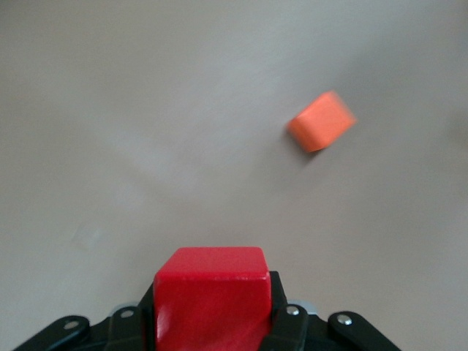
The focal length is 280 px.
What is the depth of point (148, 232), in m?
0.342
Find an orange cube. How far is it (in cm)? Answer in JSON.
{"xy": [327, 117], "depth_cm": 32.4}
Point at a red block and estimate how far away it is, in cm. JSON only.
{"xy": [213, 290], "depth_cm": 13.0}
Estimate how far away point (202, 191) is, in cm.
34.9
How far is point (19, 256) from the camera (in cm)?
32.5
